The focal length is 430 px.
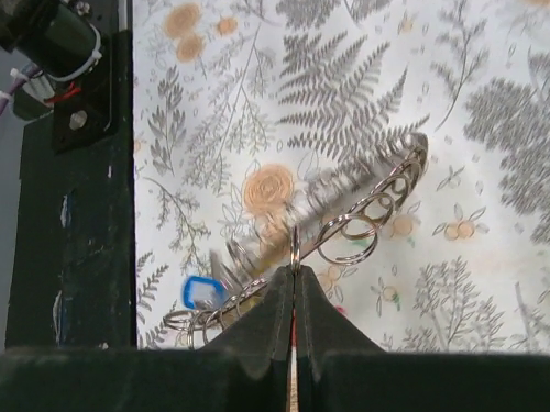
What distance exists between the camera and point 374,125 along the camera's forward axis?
29.6cm

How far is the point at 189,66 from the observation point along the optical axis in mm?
390

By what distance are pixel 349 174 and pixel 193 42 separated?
0.211 m

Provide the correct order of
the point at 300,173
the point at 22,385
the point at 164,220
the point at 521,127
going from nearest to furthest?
1. the point at 22,385
2. the point at 521,127
3. the point at 300,173
4. the point at 164,220

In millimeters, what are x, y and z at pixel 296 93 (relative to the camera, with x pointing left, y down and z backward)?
(-17, -85, -332)

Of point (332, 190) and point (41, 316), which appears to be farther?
point (41, 316)

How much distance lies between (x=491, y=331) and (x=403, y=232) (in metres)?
0.074

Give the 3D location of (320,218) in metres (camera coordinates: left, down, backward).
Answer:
(-0.030, 0.008, -0.280)

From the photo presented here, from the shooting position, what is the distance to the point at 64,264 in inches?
14.15

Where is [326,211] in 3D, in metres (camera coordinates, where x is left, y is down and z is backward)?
(-0.033, 0.004, -0.280)

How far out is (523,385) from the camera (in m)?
0.030

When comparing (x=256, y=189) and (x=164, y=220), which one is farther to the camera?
(x=164, y=220)

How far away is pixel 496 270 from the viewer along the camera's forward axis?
23.1cm

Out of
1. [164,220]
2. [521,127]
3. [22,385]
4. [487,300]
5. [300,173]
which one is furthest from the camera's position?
[164,220]

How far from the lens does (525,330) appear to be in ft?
0.705

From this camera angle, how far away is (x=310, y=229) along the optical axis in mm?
280

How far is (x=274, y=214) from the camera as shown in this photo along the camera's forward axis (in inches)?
11.80

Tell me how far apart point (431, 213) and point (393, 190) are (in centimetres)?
2.7

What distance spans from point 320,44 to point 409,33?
69 mm

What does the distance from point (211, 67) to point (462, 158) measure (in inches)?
8.86

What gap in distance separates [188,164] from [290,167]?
8.8cm

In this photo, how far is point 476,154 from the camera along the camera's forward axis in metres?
0.260
